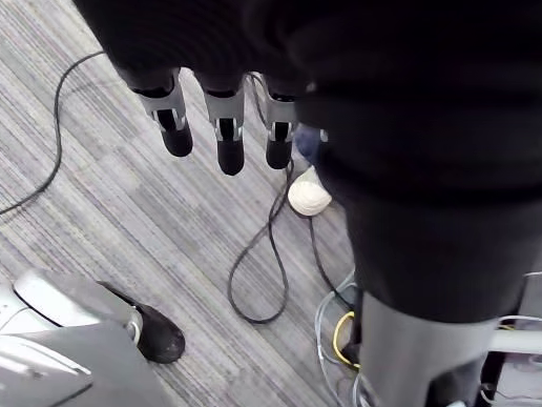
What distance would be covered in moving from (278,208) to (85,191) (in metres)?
0.393

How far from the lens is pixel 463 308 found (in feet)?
0.173

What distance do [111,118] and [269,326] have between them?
52.4 cm

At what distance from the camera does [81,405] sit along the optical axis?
0.117 meters

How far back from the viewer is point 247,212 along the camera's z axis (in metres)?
0.702

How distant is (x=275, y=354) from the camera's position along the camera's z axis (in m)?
0.637

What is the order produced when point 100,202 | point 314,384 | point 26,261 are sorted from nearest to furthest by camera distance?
point 26,261
point 100,202
point 314,384

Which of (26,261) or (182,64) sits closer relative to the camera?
(182,64)

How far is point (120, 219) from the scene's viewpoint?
582 mm

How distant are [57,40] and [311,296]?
73.6 centimetres

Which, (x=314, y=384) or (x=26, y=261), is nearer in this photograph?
(x=26, y=261)

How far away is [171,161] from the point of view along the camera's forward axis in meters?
0.657

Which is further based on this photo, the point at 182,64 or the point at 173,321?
the point at 173,321

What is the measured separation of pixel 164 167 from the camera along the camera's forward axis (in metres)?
0.646

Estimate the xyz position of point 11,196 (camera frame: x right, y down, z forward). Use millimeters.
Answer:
(-425, -12, 516)

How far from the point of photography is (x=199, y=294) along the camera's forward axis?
0.605 m

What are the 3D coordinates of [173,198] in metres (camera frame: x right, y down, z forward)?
(-0.196, -0.010, 0.638)

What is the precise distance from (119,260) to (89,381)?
463mm

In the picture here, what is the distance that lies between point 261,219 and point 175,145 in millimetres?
541

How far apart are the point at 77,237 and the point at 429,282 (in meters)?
0.610

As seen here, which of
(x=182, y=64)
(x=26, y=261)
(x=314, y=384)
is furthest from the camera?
(x=314, y=384)

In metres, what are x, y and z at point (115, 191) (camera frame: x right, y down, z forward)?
(-0.292, -0.021, 0.592)

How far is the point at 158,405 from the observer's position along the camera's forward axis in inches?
6.34
